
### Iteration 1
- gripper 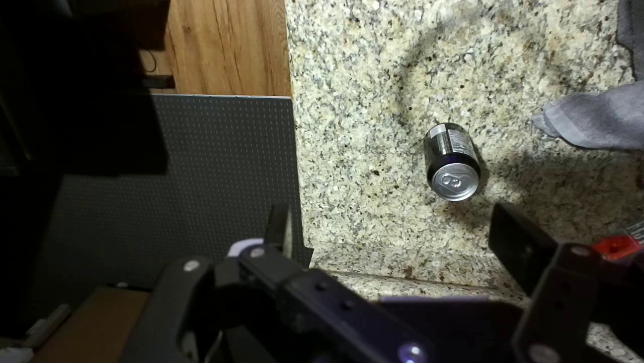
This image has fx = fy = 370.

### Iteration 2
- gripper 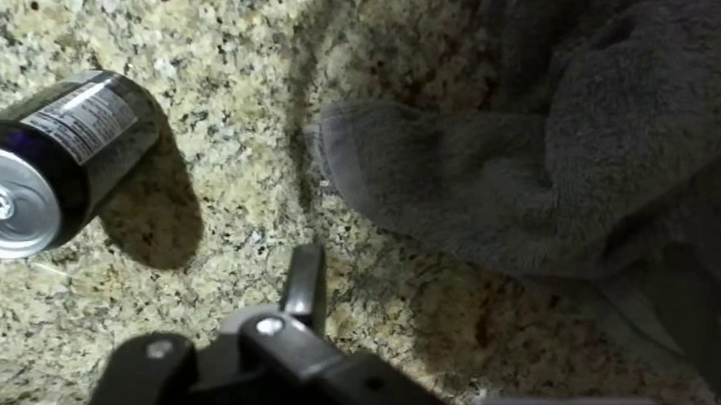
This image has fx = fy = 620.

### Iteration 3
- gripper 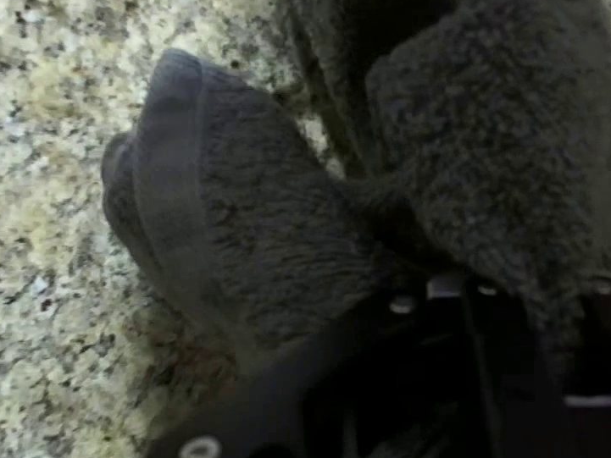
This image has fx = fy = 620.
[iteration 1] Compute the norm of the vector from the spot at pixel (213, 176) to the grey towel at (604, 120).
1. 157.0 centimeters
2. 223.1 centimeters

1.

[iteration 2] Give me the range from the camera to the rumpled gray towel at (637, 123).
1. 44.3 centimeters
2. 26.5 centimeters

2.

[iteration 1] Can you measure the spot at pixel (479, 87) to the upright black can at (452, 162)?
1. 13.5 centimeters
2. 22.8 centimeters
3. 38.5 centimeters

1.

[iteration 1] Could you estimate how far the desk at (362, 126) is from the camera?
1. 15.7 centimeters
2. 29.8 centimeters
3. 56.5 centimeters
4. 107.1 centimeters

3.

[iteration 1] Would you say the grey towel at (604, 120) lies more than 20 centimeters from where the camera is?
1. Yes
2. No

1.

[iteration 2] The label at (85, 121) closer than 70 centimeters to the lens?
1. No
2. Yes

2.

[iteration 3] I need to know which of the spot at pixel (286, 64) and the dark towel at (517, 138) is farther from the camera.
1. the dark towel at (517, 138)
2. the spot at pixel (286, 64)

2.

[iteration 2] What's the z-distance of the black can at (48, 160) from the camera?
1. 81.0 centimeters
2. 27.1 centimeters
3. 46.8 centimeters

2.

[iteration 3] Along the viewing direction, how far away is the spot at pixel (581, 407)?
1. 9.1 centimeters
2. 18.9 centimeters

1.

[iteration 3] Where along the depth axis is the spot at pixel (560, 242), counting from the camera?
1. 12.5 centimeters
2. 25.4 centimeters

1.

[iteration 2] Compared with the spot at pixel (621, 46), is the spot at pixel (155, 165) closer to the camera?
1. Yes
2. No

2.

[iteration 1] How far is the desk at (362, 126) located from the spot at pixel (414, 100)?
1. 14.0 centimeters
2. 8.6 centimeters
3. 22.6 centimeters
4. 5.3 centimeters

2.

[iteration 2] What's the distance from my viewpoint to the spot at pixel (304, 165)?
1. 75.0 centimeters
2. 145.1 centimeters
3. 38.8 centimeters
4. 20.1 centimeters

3.

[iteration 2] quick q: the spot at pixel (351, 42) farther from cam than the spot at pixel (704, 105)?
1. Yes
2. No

1.

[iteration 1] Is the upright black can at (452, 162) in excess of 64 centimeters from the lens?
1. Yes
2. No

2.

